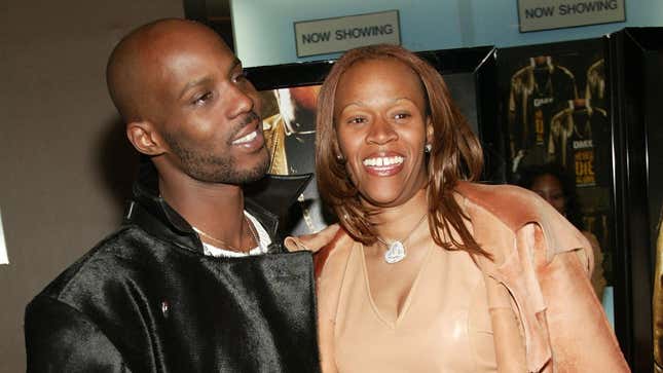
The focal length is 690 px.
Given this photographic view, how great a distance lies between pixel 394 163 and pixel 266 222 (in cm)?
56

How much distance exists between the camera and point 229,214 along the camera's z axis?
201cm

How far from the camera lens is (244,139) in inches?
74.9

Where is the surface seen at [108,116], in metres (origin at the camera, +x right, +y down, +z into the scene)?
(-1.16, -0.36, 3.62)

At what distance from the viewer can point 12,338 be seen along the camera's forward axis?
3.70 meters

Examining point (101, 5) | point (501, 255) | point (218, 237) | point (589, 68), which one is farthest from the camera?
point (101, 5)

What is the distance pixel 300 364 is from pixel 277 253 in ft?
1.08

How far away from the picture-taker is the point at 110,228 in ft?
12.0

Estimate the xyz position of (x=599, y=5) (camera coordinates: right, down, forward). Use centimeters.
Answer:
(110, -74, 285)

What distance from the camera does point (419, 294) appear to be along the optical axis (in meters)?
1.79

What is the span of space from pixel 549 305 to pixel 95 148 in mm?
2712

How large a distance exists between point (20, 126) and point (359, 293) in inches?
97.7

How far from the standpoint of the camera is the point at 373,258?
6.46ft

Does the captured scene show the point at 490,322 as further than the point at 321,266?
No

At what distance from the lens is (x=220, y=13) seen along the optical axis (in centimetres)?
293

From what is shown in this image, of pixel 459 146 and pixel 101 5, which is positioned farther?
pixel 101 5

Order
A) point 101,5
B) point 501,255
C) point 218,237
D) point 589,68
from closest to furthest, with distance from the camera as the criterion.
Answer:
point 501,255
point 218,237
point 589,68
point 101,5

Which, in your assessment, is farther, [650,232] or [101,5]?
[101,5]

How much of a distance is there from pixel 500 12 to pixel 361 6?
60 centimetres

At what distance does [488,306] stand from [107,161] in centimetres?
252

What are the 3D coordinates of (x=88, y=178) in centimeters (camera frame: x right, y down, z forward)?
(-128, -4, 366)

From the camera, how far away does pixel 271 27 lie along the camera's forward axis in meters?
3.03

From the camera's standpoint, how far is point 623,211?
6.90ft
